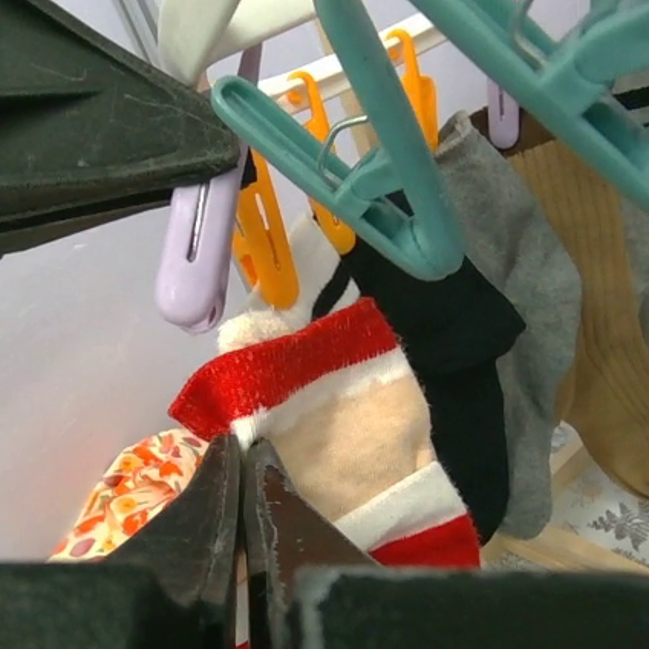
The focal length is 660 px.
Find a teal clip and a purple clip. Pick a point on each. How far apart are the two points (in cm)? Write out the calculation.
Teal clip: pixel (415, 239), depth ≈ 14.5 cm
Purple clip: pixel (195, 254), depth ≈ 16.3 cm
Gap across the image ≈ 5.0 cm
Depth gap = 16.3 - 14.5 = 1.8 cm
Distance = √(gap across the image² + depth gap²) = √(5.0² + 1.8²) = 5.3 cm
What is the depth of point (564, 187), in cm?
35.0
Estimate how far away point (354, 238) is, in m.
0.293
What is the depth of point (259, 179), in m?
0.232
